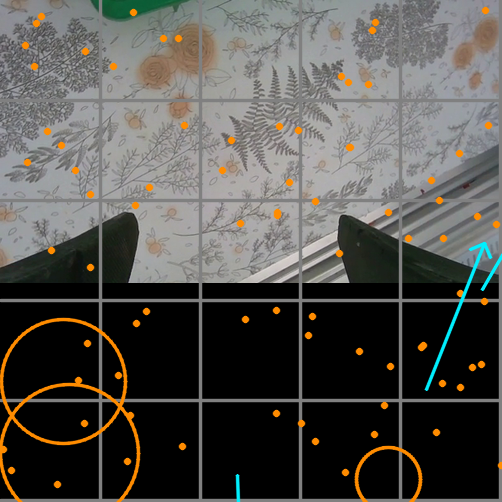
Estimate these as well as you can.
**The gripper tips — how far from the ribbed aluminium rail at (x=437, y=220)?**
about 41.2 centimeters

